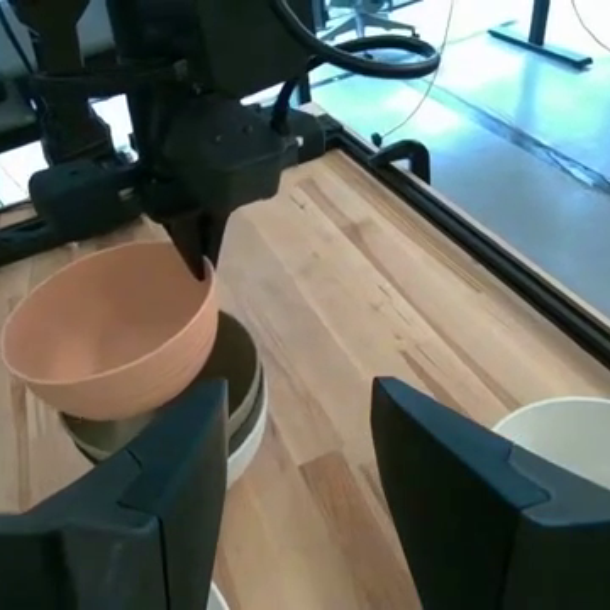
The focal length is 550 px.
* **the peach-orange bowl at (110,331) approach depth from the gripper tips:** 30.2 cm
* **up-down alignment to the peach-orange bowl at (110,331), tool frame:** 11.5 cm down
